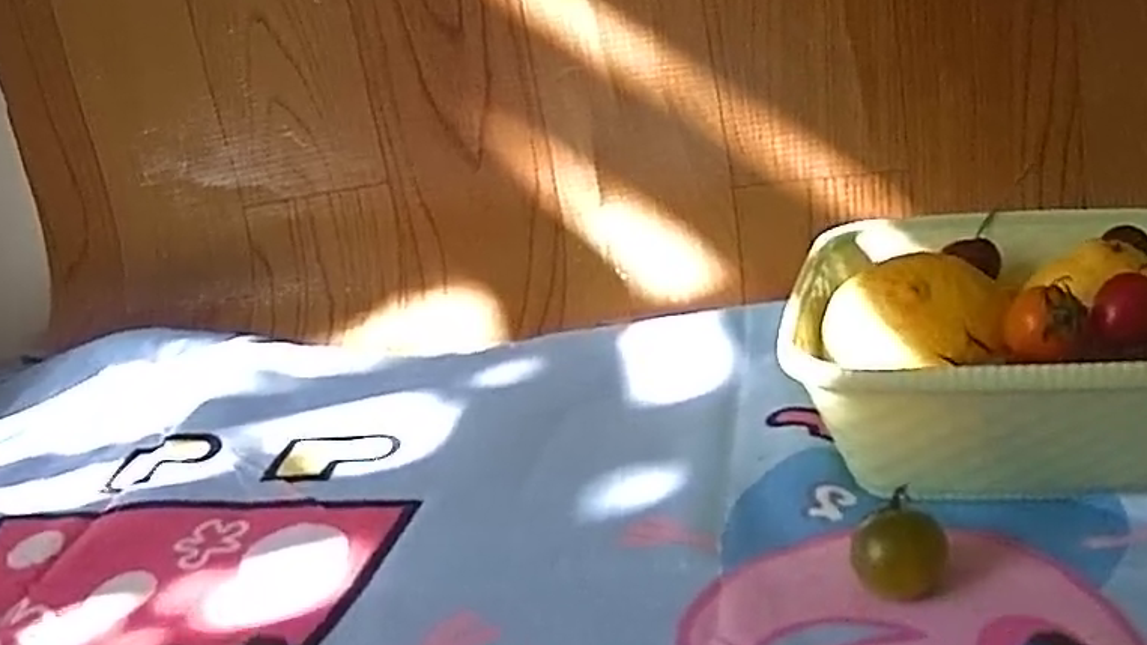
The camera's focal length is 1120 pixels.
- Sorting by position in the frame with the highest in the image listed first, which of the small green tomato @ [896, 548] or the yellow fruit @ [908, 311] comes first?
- the yellow fruit
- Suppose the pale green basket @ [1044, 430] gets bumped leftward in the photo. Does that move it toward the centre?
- yes
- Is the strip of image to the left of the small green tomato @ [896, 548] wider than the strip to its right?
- yes
